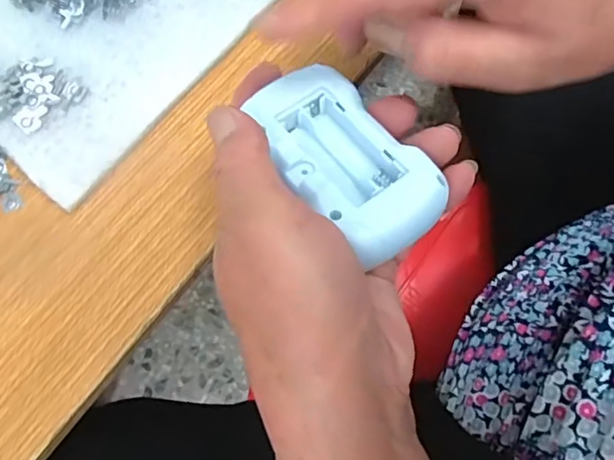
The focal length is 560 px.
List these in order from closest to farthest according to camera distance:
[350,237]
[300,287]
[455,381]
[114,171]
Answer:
[300,287], [350,237], [114,171], [455,381]

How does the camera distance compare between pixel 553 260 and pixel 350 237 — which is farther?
pixel 553 260

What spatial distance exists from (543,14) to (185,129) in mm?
163

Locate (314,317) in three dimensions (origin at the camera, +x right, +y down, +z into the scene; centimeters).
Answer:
(0.2, 2.7, 17.1)

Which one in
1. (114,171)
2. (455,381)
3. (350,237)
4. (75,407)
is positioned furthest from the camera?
(455,381)

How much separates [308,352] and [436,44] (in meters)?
0.115

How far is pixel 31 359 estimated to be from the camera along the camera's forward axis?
0.790ft

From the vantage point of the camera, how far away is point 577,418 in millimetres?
232

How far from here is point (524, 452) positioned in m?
0.254

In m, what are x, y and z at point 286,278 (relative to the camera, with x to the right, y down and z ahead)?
(-0.006, 0.015, 0.172)

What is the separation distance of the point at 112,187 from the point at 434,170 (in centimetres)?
14.7

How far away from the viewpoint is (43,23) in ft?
0.899

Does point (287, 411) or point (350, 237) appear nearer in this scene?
point (287, 411)

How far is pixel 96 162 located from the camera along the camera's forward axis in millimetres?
257

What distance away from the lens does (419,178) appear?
0.205 meters

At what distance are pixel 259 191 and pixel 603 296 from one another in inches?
7.19

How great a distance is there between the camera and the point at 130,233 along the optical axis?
25.6 centimetres

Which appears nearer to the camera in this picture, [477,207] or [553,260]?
[553,260]

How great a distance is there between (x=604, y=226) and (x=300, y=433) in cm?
25.9

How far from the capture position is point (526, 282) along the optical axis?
328 millimetres

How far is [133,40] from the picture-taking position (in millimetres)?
275

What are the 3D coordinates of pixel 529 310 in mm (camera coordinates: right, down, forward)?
(123, 44, 310)

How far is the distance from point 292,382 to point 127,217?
128 millimetres
